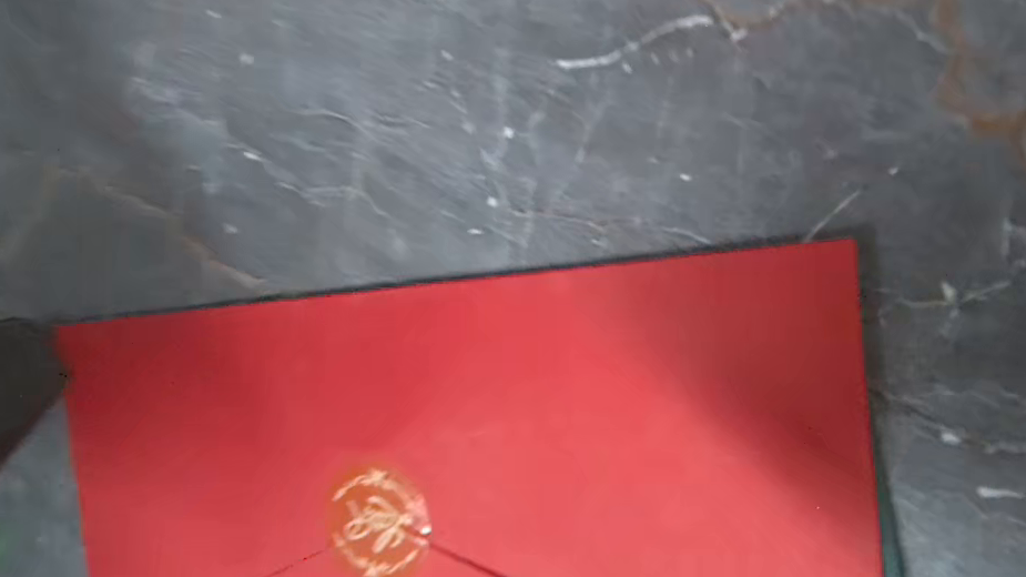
Set down on a tray, which would leave more free space on it, the red envelope or the orange round seal? the orange round seal
Would the orange round seal slide through a gap that the red envelope only barely fits through? yes
